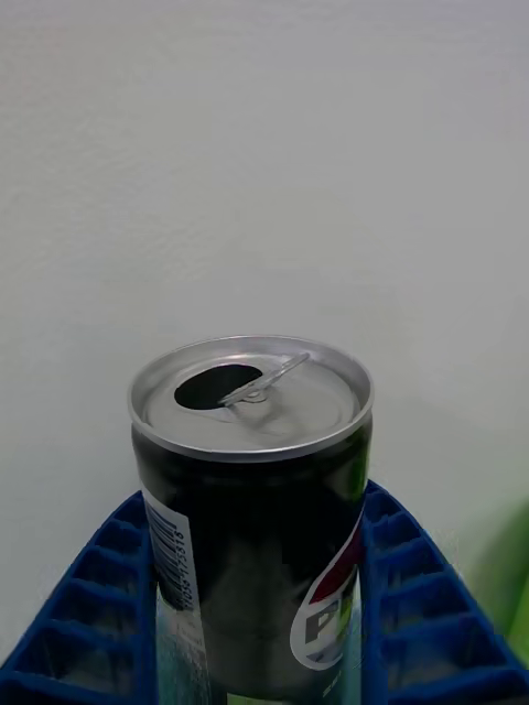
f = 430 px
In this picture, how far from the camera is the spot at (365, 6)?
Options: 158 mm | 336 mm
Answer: 158 mm
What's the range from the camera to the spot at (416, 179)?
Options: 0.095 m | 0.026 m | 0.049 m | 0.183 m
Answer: 0.183 m
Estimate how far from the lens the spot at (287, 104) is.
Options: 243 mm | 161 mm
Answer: 161 mm
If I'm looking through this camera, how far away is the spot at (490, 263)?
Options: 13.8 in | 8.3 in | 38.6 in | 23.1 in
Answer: 8.3 in
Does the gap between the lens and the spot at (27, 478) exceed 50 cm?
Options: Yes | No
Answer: No
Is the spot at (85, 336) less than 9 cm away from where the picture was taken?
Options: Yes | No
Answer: No
